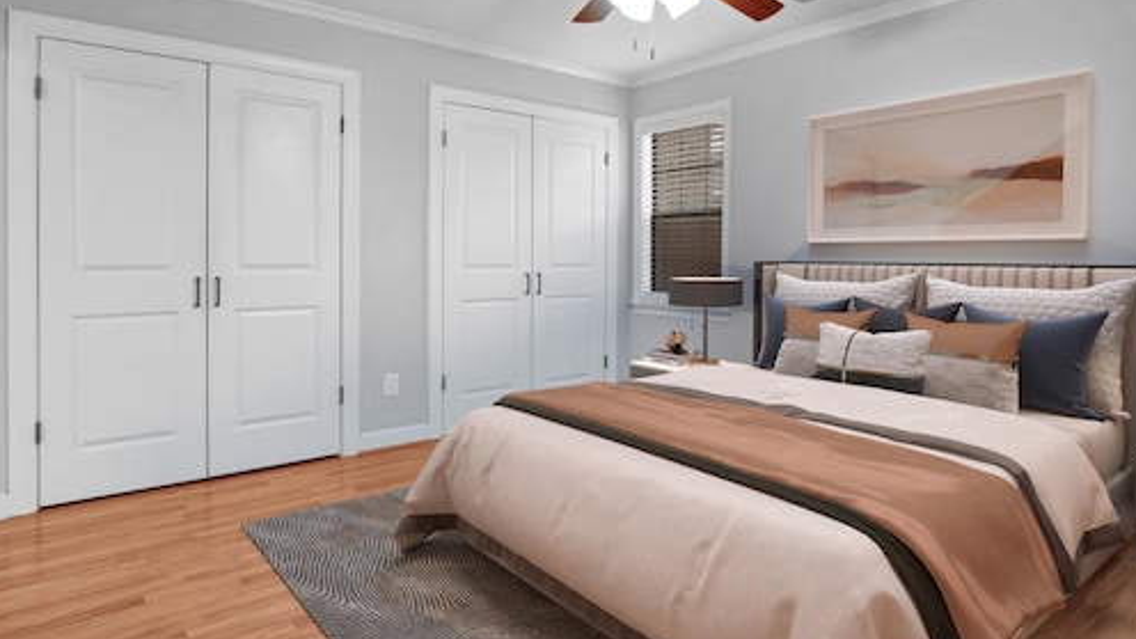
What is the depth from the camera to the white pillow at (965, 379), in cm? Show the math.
Edge pixels: (925, 372), (1018, 391)
Actual span across the line of sight ≈ 37.6 cm
Span in the image = √((1018 − 925)² + (391 − 372)²) = 95 px
Focal length ≈ 710 px
Depth = focal length × actual span / span in the image = 710 × 37.6 / 95 = 281.0 cm
